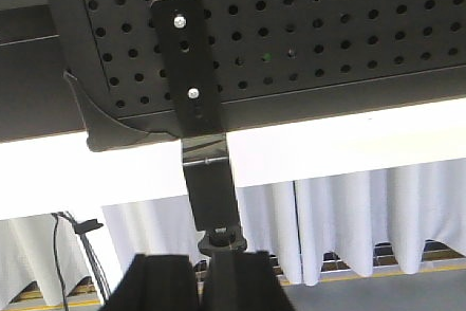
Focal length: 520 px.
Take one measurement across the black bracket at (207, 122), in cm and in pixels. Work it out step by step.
Real size ~ 2.8 cm
Opposite edges: (180, 128), (222, 120)
Apparent size = sqrt((222 - 180)**2 + (128 - 120)**2) = 43 px
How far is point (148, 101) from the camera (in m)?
0.343
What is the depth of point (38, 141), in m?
0.393
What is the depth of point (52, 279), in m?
1.383
